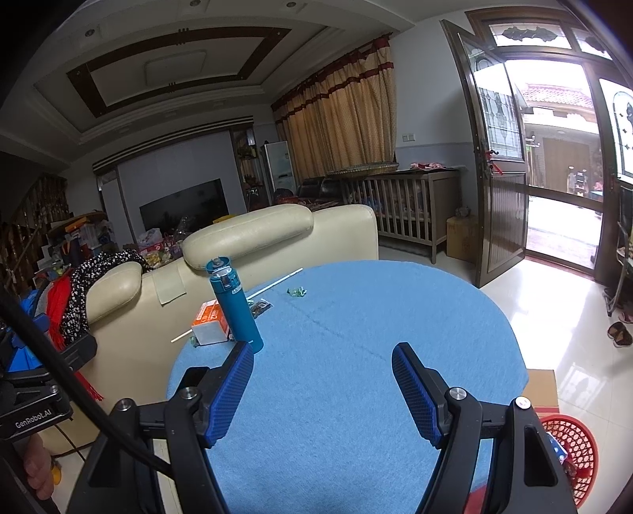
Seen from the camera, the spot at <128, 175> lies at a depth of 3.10m.
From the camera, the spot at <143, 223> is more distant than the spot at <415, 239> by 1.23m.
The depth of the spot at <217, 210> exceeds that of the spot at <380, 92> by 1.96m.
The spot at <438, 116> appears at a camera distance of 1.98m.
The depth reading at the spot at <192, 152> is 3.76m.
